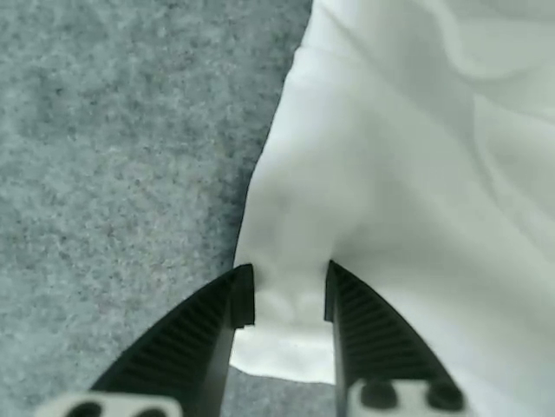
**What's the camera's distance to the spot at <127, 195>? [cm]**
Approximately 11.8 centimetres.

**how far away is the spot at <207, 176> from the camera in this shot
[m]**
Close to 0.115 metres.

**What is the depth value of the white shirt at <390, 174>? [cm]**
The depth is 11.1 centimetres.

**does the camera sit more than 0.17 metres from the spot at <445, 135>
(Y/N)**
N

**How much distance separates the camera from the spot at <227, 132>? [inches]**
Looks like 4.4 inches.

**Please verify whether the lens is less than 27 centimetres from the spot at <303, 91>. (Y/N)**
Y

